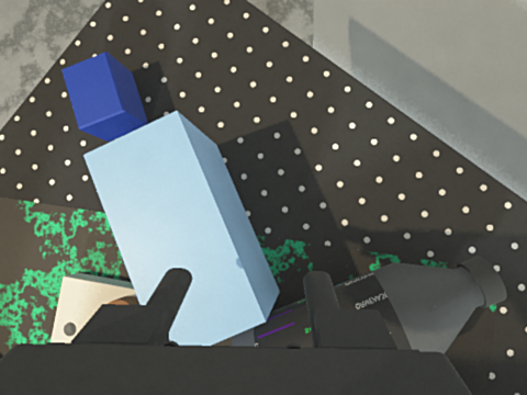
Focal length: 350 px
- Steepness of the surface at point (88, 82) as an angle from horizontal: 0°
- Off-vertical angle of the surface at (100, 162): 90°
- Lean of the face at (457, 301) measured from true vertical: 61°
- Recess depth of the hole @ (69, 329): 8 mm
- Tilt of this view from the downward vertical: 9°
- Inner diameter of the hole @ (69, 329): 11 mm
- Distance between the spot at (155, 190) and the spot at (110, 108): 98 mm
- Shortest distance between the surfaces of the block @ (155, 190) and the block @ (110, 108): 39 mm
